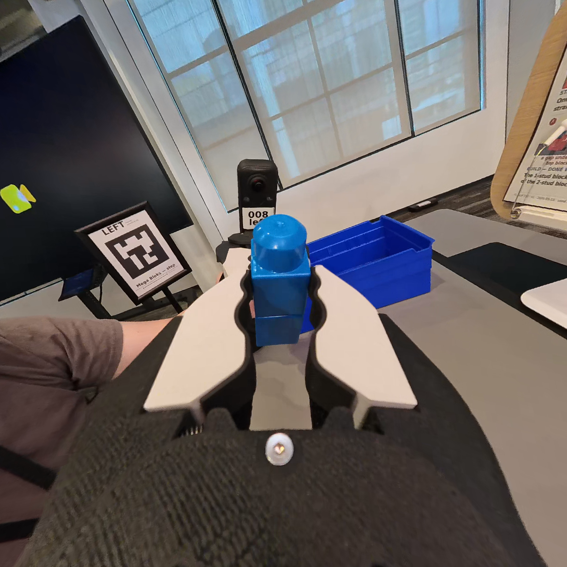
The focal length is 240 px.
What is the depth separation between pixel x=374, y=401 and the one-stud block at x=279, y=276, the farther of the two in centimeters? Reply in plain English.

About 5.7 cm further away.

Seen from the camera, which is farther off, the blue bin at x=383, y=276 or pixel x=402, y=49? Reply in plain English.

Pixel x=402, y=49, I'd say.

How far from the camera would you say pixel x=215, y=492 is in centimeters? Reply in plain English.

4.4 cm from the camera.

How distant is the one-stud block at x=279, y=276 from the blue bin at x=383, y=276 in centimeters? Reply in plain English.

Best guess: 32.8 cm.

